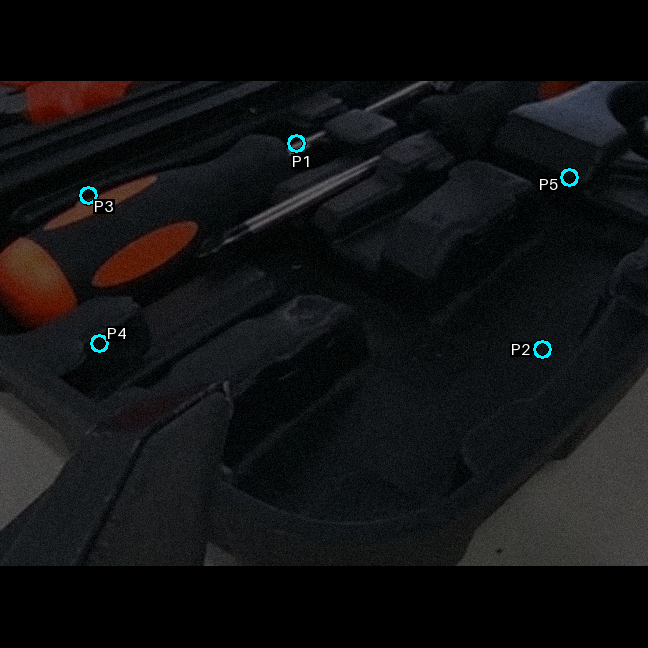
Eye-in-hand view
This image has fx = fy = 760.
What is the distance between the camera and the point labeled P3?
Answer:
20.3 centimetres
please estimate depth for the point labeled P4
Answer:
16.1 centimetres
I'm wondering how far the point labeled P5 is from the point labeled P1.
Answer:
8.3 centimetres
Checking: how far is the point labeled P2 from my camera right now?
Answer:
18.7 centimetres
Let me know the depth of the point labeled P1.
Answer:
23.5 centimetres
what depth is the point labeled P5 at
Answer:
22.5 centimetres
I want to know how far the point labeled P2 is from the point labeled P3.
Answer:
12.1 centimetres
